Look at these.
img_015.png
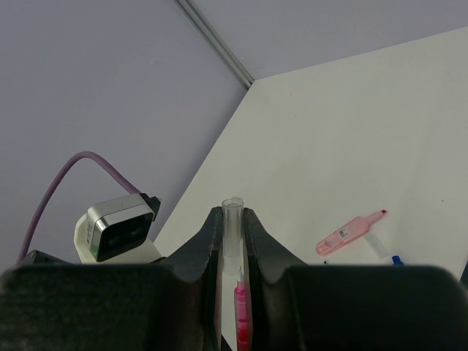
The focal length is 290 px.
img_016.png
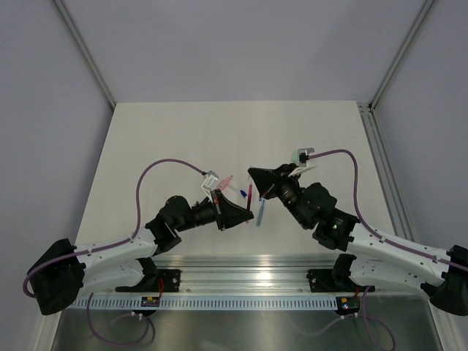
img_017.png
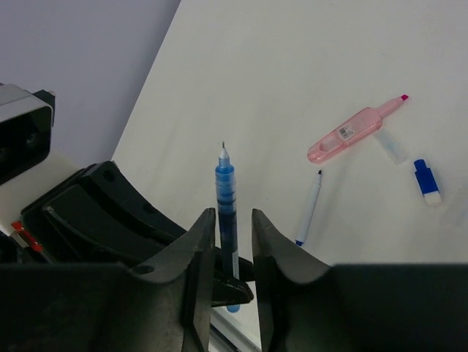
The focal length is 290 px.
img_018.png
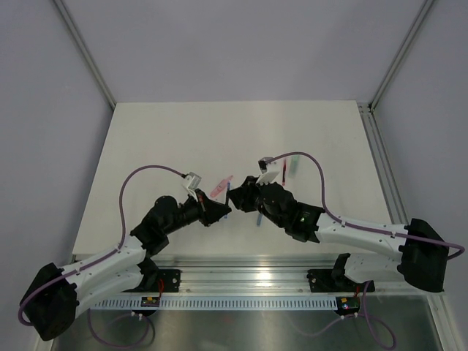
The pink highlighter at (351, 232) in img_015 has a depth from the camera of 41.8 cm.
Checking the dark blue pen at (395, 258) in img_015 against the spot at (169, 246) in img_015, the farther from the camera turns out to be the spot at (169, 246) in img_015.
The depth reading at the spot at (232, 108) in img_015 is 93.6 cm.
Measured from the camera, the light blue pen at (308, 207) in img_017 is 32.3 cm away.
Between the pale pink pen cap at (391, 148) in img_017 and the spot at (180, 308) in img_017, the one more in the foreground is the spot at (180, 308) in img_017.
